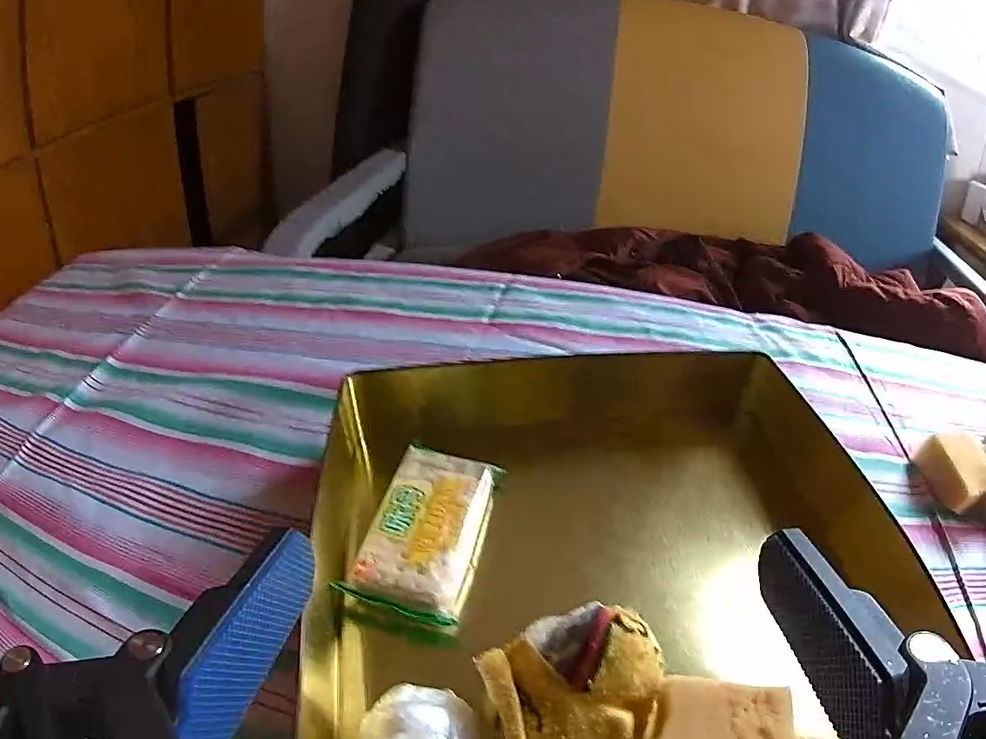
Compare the shallow gold metal tray with the pink-and-green striped counter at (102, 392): which one is closer to the camera?
(a) the pink-and-green striped counter
(b) the shallow gold metal tray
b
The shallow gold metal tray at (815, 425) to the pink-and-green striped counter, how far?
(a) 11.1 inches
(b) 20.7 inches
b
At what distance from the camera does the yellow biscuit packet appear?
(a) 4.7 inches
(b) 9.6 inches
b
Planning a pinch grasp on the yellow biscuit packet: how wide is it?
(a) 2.2 inches
(b) 3.8 inches
a
